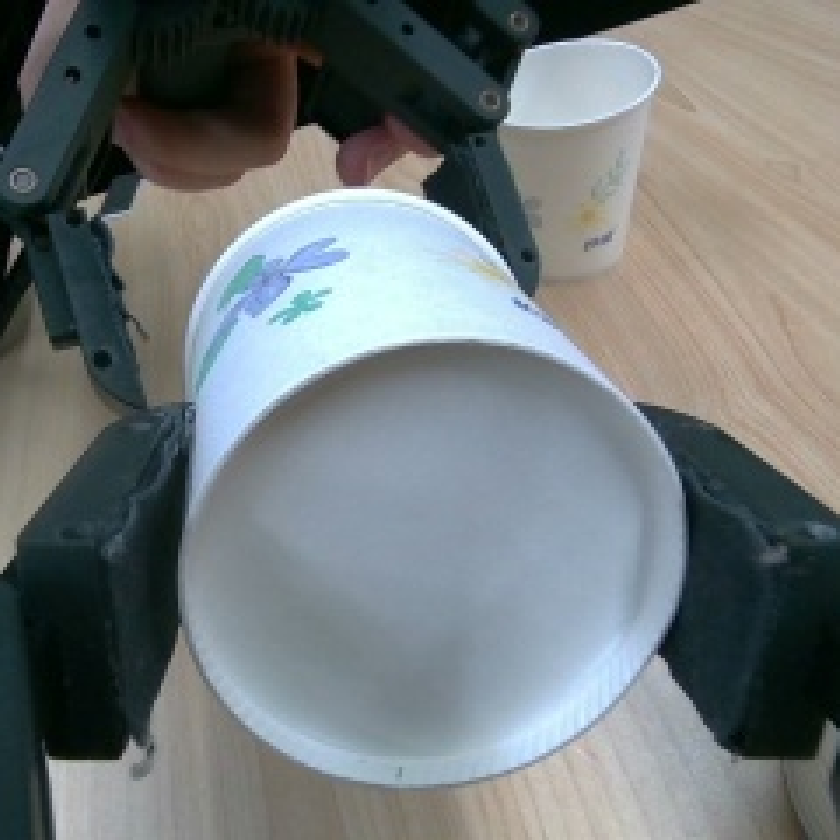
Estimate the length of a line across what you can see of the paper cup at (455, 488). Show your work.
Actual size ≈ 5.0 cm
Endpoints: (190, 488), (680, 488)
Apparent size = 680 - 190 = 490 px
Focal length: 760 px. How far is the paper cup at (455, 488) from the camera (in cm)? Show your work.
Depth = focal length × actual size / apparent size = 760 × 5.0 / 490 = 7.8 cm
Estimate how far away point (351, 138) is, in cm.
20.4
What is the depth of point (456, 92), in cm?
16.4
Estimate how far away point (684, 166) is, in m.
0.381
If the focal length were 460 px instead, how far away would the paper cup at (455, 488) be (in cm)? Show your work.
Depth = focal length × actual size / apparent size = 460 × 5.0 / 490 = 4.7 cm
